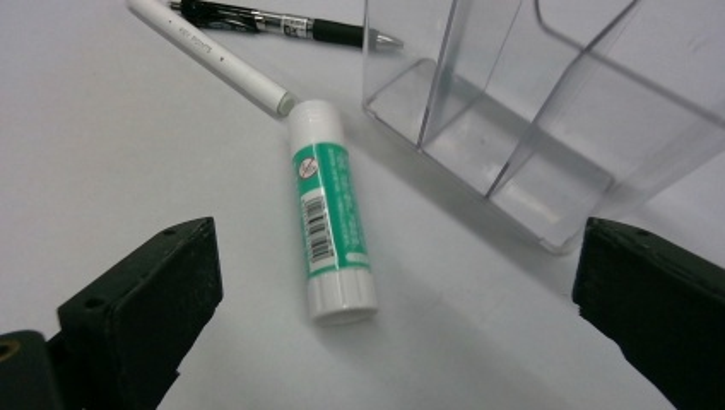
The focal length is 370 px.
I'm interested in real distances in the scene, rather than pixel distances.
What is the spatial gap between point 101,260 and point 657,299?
0.620 feet

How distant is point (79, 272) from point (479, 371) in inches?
6.62

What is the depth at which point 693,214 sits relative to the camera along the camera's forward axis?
174mm

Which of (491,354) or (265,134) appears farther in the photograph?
(265,134)

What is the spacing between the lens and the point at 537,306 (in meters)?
0.15

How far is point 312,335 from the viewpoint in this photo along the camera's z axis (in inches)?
5.73

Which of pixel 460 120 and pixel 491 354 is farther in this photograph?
pixel 460 120

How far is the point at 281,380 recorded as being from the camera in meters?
0.14

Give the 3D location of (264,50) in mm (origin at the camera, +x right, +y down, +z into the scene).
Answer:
(-59, -93, 223)

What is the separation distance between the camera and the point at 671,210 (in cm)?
17.5

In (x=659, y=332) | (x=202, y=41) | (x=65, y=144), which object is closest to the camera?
(x=659, y=332)

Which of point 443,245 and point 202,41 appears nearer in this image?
point 443,245

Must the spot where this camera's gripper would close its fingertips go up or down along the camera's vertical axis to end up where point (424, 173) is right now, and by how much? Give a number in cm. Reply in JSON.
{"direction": "up", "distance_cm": 2.2}

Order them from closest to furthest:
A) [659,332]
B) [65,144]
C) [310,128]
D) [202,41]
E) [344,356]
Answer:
[659,332]
[344,356]
[310,128]
[65,144]
[202,41]

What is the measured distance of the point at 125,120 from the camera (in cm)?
19.6

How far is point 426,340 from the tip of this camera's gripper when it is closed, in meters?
0.06

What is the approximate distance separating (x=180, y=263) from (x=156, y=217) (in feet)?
0.37

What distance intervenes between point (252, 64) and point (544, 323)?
202mm

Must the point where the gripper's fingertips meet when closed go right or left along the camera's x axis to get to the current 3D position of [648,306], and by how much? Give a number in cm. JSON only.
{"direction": "right", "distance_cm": 4.5}

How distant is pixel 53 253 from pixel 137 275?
0.14m

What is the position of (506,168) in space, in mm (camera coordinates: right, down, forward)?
(67, -17, 172)

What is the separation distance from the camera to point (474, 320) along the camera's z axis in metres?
0.15

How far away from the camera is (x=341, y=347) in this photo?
144 mm

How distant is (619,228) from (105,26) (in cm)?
29.0

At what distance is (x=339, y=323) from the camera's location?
14.5cm

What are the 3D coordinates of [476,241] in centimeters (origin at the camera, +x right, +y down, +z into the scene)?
(5.1, 1.7, 16.6)

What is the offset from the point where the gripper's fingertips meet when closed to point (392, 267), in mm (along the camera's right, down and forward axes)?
(4, 20, 47)
